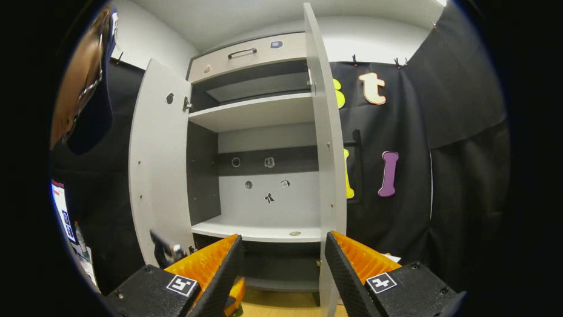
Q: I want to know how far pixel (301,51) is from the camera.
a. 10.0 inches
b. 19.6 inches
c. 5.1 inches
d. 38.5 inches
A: b.
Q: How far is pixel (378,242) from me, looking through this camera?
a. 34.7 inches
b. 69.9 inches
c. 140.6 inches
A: a.
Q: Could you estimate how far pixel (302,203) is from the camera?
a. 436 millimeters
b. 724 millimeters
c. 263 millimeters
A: b.
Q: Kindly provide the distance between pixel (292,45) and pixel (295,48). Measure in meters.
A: 0.020 meters
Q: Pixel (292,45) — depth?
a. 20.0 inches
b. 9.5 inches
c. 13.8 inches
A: a.
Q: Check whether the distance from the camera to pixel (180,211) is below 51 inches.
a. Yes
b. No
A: a.
